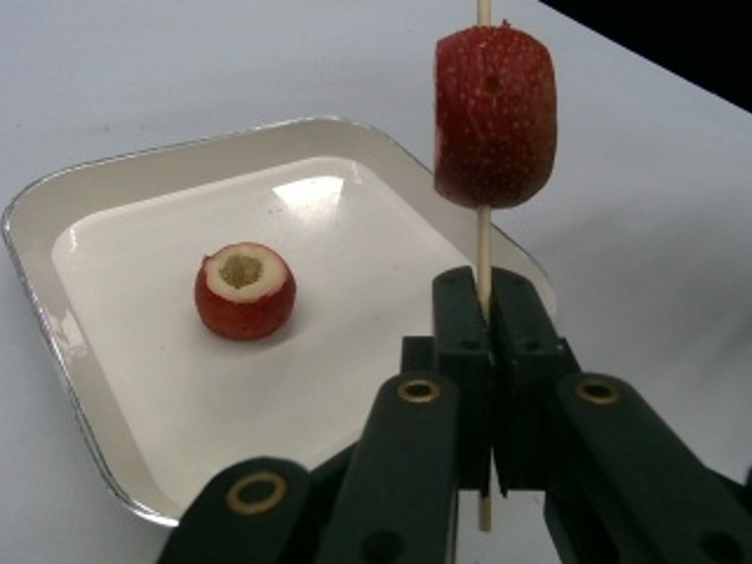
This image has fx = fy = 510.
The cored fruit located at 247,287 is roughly 2.9cm across.
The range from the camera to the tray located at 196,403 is 14.9cm.
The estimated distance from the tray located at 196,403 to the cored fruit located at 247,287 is 3.7cm.
